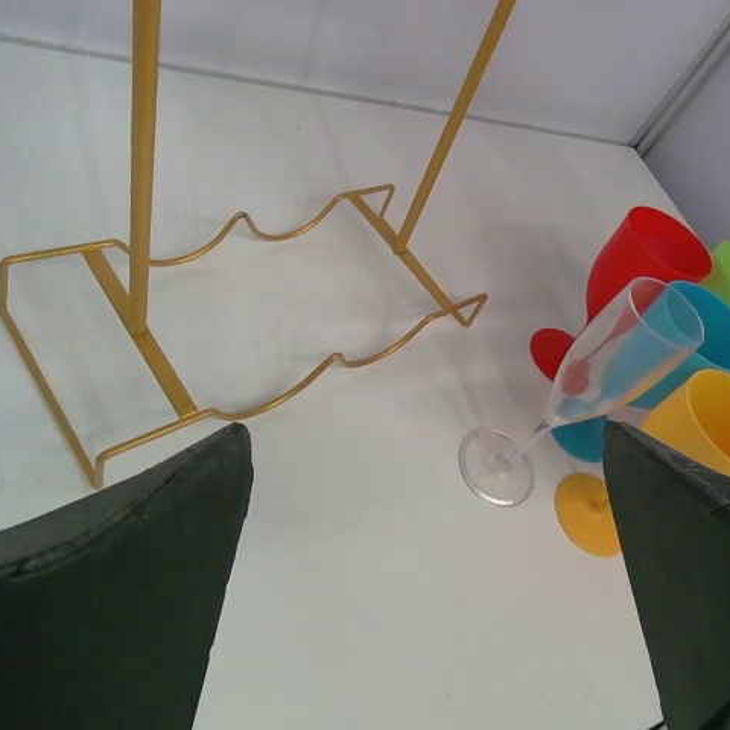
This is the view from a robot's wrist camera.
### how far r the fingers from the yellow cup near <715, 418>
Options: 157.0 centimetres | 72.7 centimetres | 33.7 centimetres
33.7 centimetres

